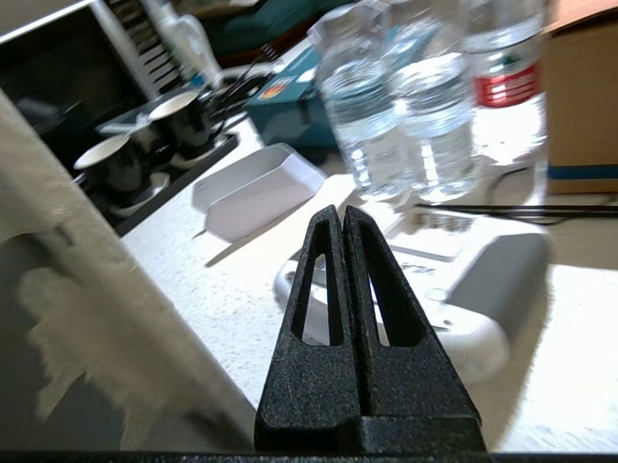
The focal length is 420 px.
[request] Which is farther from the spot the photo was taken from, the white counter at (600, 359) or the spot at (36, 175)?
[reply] It's the white counter at (600, 359).
